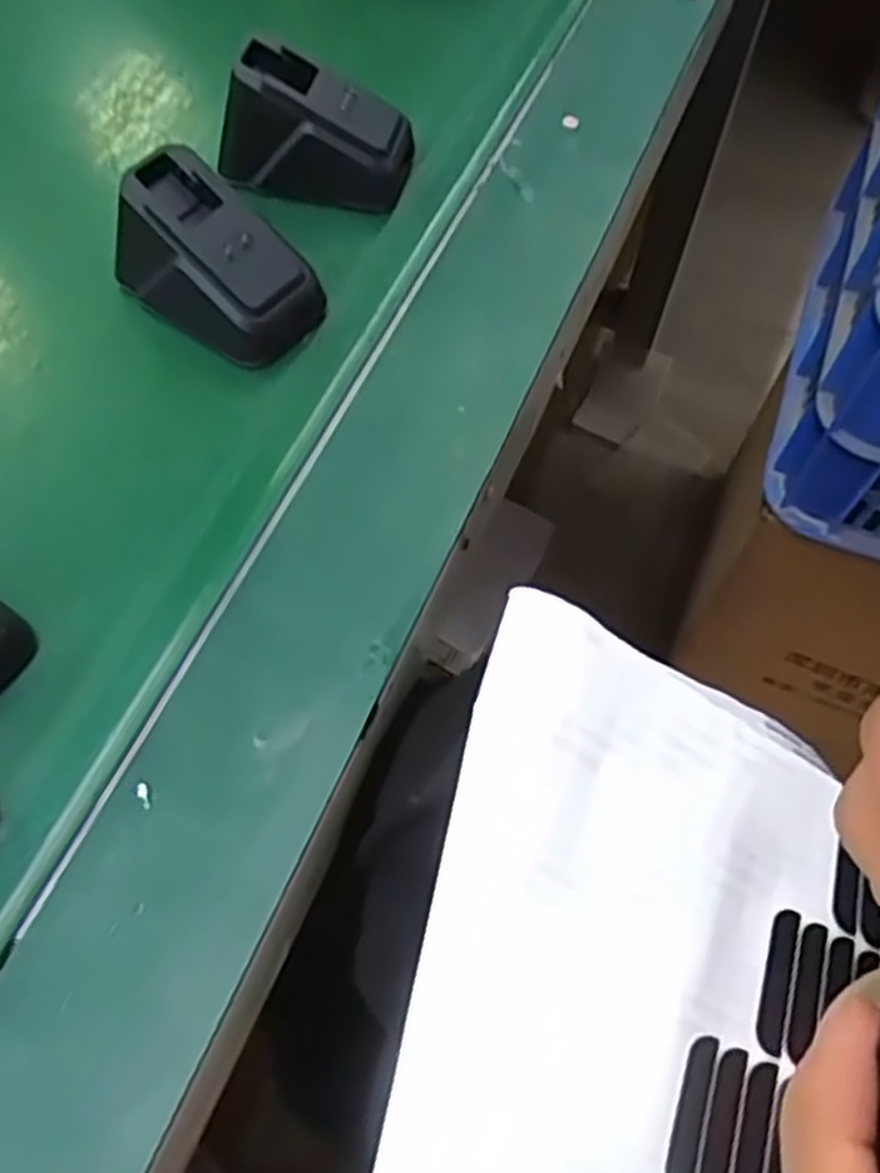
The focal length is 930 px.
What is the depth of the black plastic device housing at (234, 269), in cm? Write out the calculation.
Edges: (122, 176), (297, 344)
True size ~ 8.0 cm
Size in pixels = sqrt((297 - 122)**2 + (344 - 176)**2) = 243 px
Distance = focal length * true size / size in pixels = 930 * 8.0 / 243 = 30.6 cm
